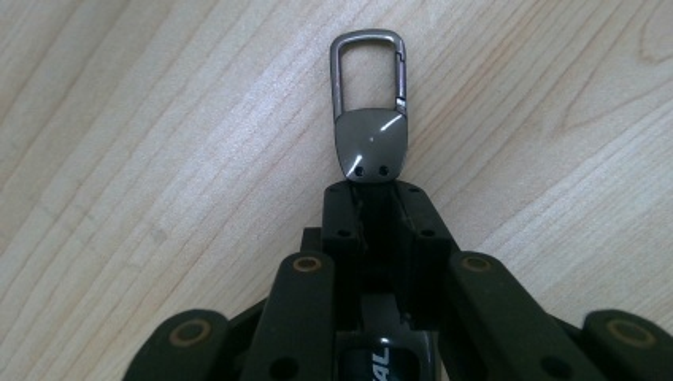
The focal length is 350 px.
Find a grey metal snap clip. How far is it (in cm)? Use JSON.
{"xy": [370, 129], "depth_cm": 8.5}
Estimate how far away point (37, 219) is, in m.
0.117
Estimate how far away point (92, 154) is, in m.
0.112
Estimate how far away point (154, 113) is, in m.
0.108
